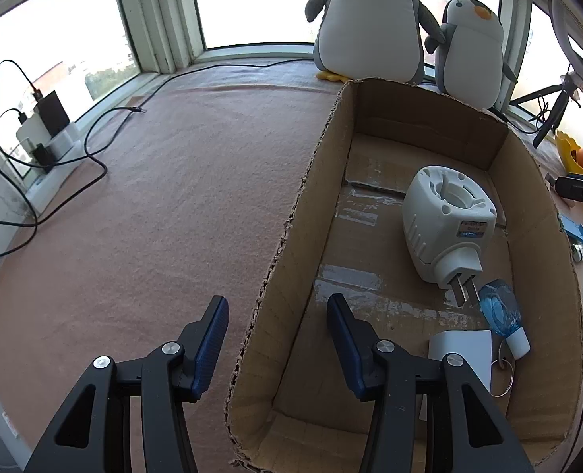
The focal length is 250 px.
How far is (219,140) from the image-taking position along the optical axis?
0.231 meters

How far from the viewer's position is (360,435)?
0.292 ft

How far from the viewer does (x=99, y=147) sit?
257 millimetres

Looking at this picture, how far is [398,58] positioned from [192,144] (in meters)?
0.316

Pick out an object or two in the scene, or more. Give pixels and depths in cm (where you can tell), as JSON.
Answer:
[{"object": "cardboard box", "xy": [322, 164], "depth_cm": 12.4}, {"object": "small blue bottle-shaped charm", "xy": [501, 311]}, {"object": "white adapter block", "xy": [461, 343], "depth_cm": 9.1}]

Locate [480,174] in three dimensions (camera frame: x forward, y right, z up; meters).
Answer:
(0.190, 0.196, 0.063)

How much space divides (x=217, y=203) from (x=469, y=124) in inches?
9.56

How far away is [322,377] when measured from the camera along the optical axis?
0.109 metres

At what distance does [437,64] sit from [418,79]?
6.3 cm

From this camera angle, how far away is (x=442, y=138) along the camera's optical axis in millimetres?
194

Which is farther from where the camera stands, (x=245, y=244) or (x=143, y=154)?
(x=143, y=154)

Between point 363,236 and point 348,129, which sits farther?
point 348,129

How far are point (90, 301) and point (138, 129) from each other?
250 millimetres

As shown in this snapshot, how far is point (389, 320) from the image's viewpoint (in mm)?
124

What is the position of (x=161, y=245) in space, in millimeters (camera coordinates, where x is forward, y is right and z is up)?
(162, -96, -7)

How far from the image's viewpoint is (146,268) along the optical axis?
0.499ft

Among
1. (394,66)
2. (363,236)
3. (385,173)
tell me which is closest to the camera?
(363,236)

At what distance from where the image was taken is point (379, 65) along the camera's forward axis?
279 millimetres
